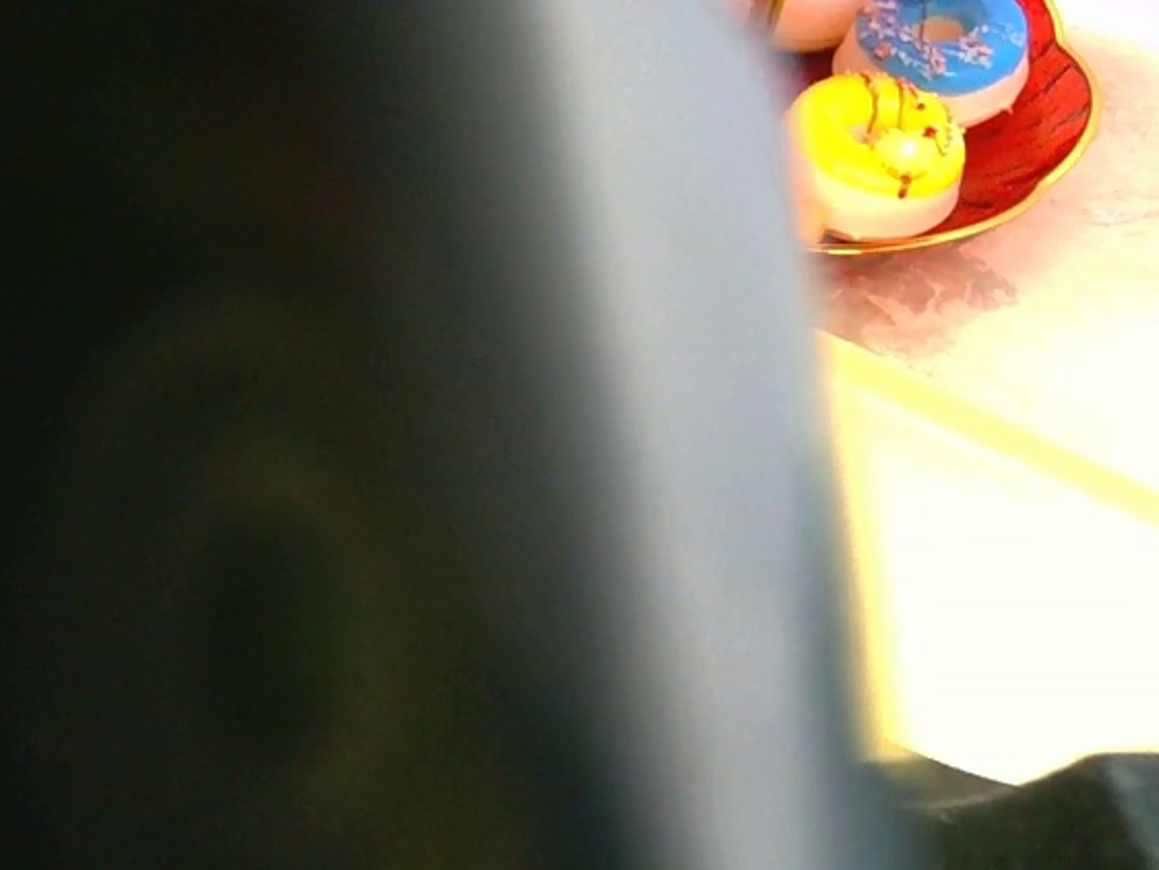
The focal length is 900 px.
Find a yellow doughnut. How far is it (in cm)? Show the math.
Pixel: (876, 156)
Edges: (796, 158), (965, 158)
Apparent span = 965 - 796 = 169 px
Actual span ≈ 5.6 cm
Depth = focal length * actual span / apparent span = 900 * 5.6 / 169 = 29.8 cm
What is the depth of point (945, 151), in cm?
29.9
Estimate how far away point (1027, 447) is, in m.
0.276
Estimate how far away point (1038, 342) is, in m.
0.305
